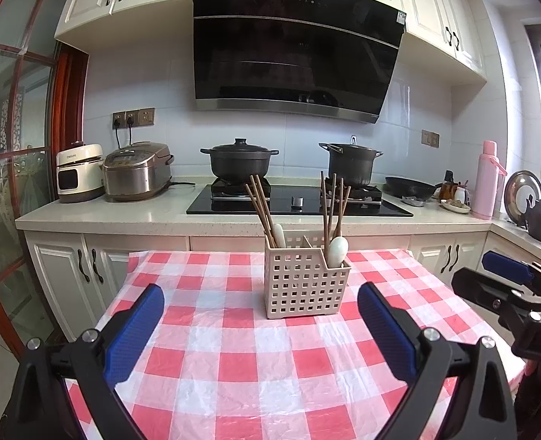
### Work out whether the white spoon @ [338, 250] or the checked counter @ [246, 365] is the more distant one.
The white spoon.

### Tell me if the surface at [93, 269] is farther away than the surface at [448, 143].
No.

### Okay, how far behind the surface at [314, 72] does the surface at [411, 131] sit? In cm, please.
32.0 cm.

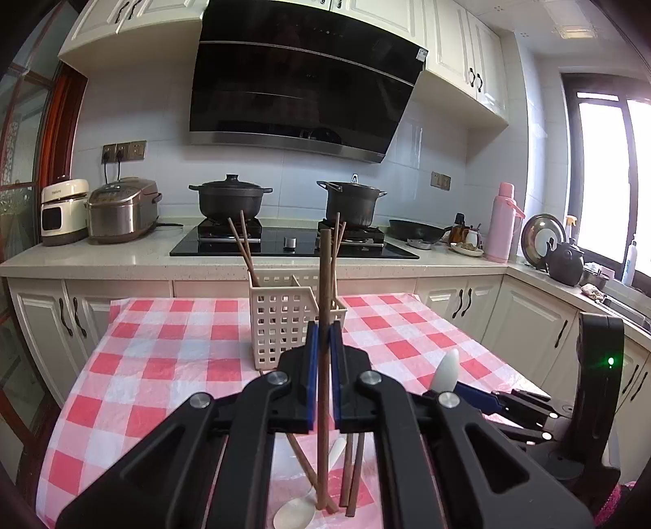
### Work out whether the pink flask @ [503, 222] or the rice cooker @ [122, 210] is the more distant one.
The pink flask.

### Tell me if the surface at [419, 169] is farther away than the surface at [286, 254].
Yes.

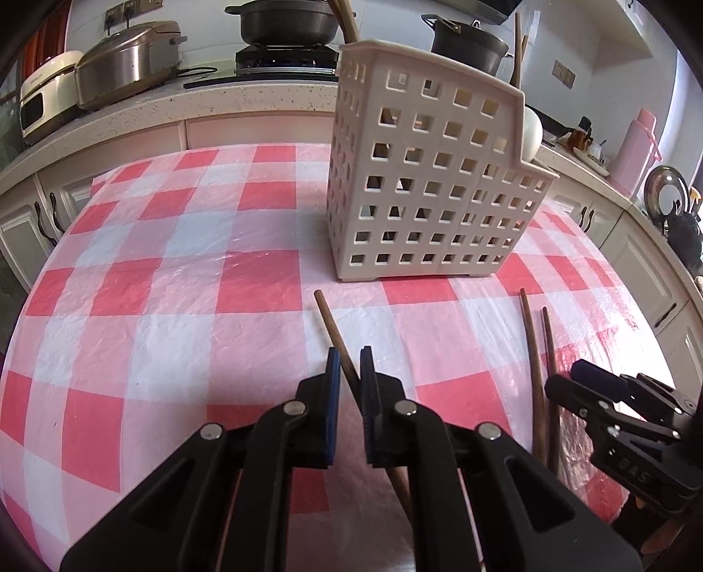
### Work out whether the surface at [367, 512] or the single brown chopstick @ [333, 330] is the more distant one.
The single brown chopstick @ [333, 330].

### Tell me if the table @ [154, 286] is farther away than the beige perforated utensil basket @ [421, 185].
Yes.

